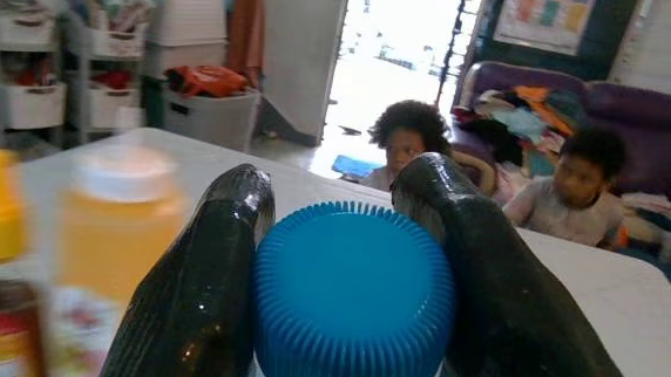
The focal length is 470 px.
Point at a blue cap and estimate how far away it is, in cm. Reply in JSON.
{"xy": [354, 288], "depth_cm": 6.4}
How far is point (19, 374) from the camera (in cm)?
23.5
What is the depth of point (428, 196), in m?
0.081
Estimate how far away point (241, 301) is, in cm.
6.0
